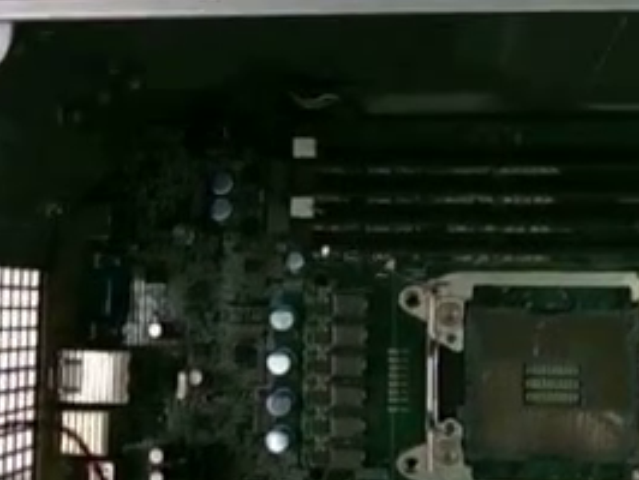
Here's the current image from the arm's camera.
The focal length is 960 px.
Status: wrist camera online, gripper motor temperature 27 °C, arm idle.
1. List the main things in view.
Circuit board, processor socket, memory slots, capacitors, ports, metal grille, wires.
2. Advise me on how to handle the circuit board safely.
Ground yourself and hold it by the edges.
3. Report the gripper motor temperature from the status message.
27 °C
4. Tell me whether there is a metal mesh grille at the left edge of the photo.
Yes, there is.
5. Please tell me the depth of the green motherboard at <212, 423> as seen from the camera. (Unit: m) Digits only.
0.33
